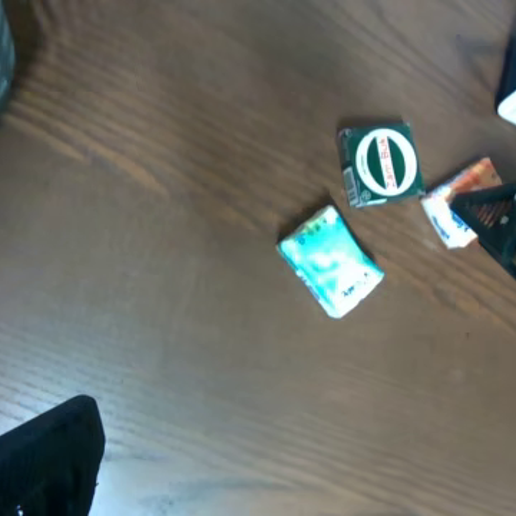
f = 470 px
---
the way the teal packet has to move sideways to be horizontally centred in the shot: left.
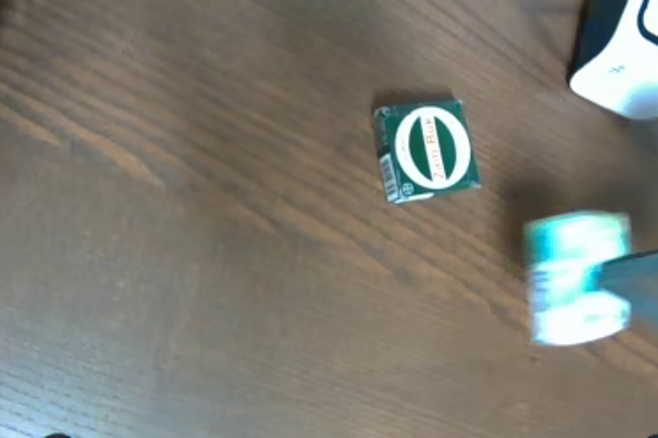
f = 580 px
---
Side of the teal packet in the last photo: right.
